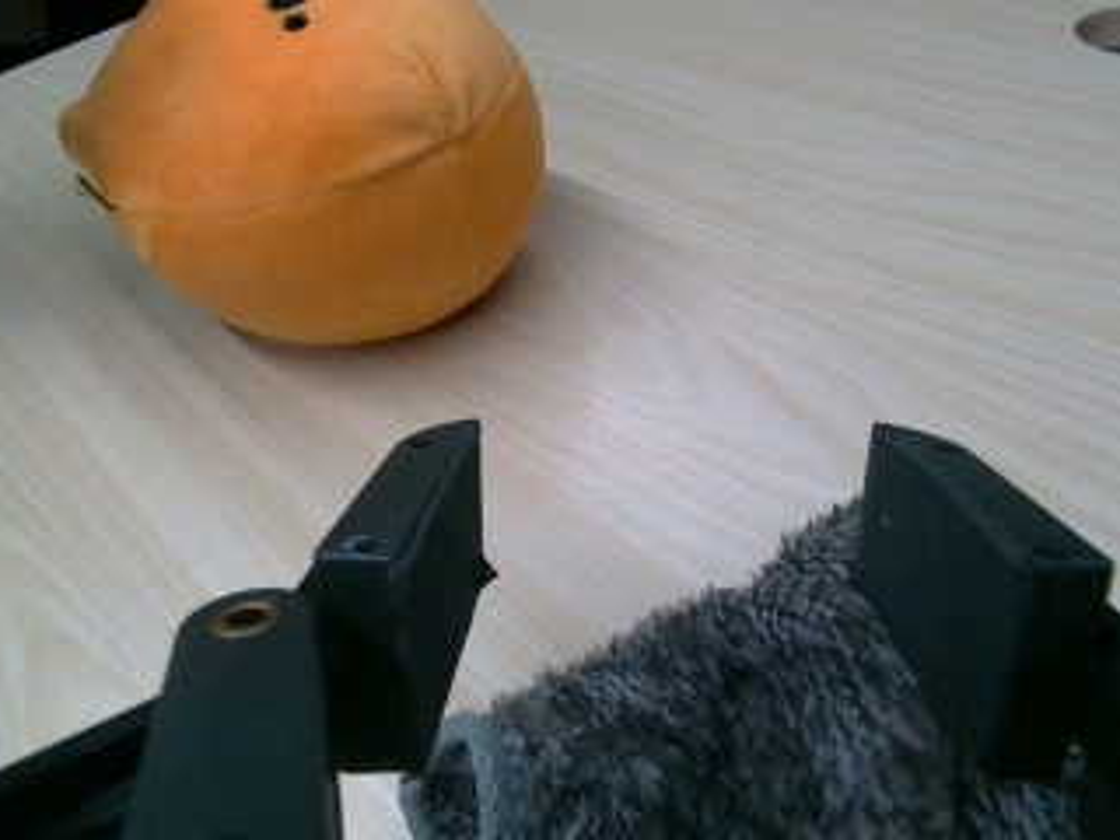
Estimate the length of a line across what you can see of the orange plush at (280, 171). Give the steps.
Actual size ≈ 13.0 cm
Edges: (82, 171), (544, 171)
Size in the image = 544 − 82 = 462 px
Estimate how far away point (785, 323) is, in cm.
23.3
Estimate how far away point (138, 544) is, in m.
0.210
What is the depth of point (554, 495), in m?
0.202
